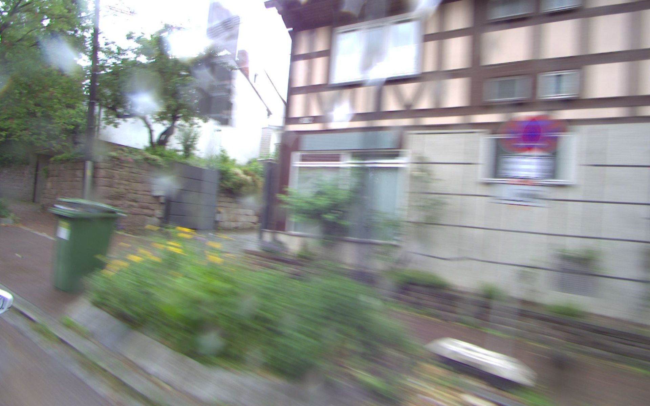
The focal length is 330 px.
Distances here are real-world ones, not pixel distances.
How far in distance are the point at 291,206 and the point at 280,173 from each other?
906mm

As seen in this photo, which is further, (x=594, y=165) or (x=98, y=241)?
(x=594, y=165)

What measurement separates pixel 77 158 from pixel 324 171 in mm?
9049

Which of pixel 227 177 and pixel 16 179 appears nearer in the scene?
pixel 227 177

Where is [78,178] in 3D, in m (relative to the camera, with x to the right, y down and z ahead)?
(-8.10, -1.04, 10.88)

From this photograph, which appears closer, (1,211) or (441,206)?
(441,206)

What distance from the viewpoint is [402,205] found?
6.46 meters

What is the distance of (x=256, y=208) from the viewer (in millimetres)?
15183

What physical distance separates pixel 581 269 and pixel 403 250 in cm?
276

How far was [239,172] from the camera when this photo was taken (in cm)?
1434

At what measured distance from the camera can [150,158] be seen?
36.9ft

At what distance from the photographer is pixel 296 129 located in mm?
7602

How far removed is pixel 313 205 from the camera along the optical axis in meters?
6.61

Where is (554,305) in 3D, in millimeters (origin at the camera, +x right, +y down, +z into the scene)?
(3412, 1346, 5010)

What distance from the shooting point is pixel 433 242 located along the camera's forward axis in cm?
617

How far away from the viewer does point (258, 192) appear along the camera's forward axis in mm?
15073

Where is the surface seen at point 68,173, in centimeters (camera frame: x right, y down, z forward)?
(-874, -125, 1133)

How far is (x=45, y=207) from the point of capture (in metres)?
14.4

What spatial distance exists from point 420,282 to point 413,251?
0.72m

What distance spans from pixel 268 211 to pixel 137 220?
4.64 m

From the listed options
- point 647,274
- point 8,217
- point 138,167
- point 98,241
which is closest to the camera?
point 98,241

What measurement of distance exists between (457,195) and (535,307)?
206 centimetres

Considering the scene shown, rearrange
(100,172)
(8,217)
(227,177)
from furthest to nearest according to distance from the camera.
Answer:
(227,177) → (100,172) → (8,217)
